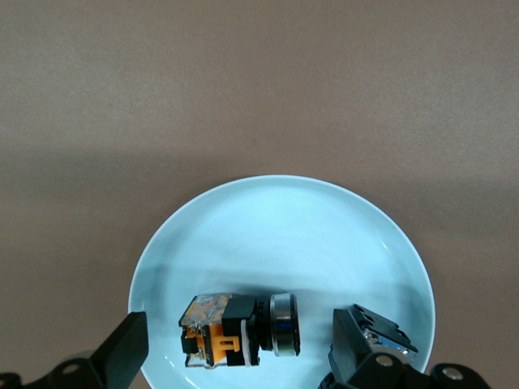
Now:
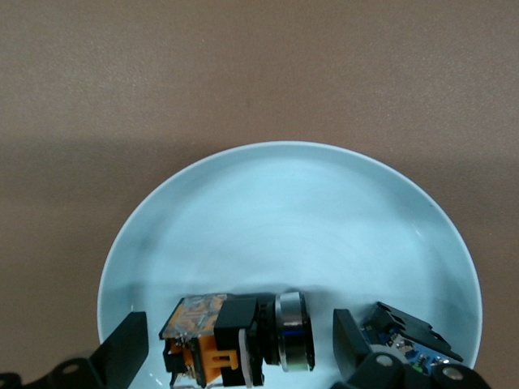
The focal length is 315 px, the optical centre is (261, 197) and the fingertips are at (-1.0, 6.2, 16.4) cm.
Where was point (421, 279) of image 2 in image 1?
[388, 286]
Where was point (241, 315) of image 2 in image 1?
[243, 310]
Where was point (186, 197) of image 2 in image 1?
[201, 215]
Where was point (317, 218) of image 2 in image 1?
[306, 234]
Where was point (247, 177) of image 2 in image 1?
[251, 200]
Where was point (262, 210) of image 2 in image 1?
[262, 226]
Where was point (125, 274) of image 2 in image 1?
[151, 273]
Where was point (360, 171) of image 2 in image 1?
[341, 199]
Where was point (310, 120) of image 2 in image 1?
[302, 156]
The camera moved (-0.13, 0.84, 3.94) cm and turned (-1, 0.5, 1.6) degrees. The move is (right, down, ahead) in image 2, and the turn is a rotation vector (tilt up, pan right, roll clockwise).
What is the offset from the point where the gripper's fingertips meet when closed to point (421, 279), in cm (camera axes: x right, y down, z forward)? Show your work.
In image 1: (388, 286)
Lens distortion: small
With the camera's turn undone = (388, 286) rotated by (1, -0.5, -1.6) degrees = (387, 276)
Parallax in x = 387 - 421 = -34 px
Pixels from centre = 387 - 261 = 126 px
Depth = (focal length * move right - pixels from centre * move ahead) / parallax = (315 * (-0.13) - 126 * 3.94) / (-34) = (-40.95 - 496.44) / (-34) = -537.39 / (-34) = 15.8 cm
Right of the camera = (x - centre x) * depth / focal length = (421 - 261) * 15.8 / 315 = 8.0 cm
Down from the camera = (y - centre y) * depth / focal length = (279 - 197) * 15.8 / 315 = 4.1 cm
Offset = (right, down, depth) - fingertips = (8.0, 4.1, 15.8) - (-1.0, 6.2, 16.4) = (9.0, -2.1, -0.6) cm
Would the fingertips close on that exact spot? no
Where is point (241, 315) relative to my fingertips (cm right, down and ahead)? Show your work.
In image 1: (243, 310)
Lens distortion: small
With the camera's turn undone = (243, 310) rotated by (1, -0.5, -1.6) degrees = (243, 304)
Parallax in y = 304 - 315 = -11 px
Pixels from centre = 304 - 197 = 107 px
Depth = (focal length * move down - pixels from centre * move ahead) / parallax = (315 * 0.84 - 107 * 3.94) / (-11) = (264.6 - 421.58) / (-11) = -156.98 / (-11) = 14.3 cm
Right of the camera = (x - centre x) * depth / focal length = (241 - 261) * 14.3 / 315 = -0.9 cm
Down from the camera = (y - centre y) * depth / focal length = (315 - 197) * 14.3 / 315 = 5.4 cm
Offset = (right, down, depth) - fingertips = (-0.9, 5.4, 14.3) - (-1.0, 6.2, 16.4) = (0.1, -0.8, -2.1) cm
Would the fingertips close on that exact spot? maybe
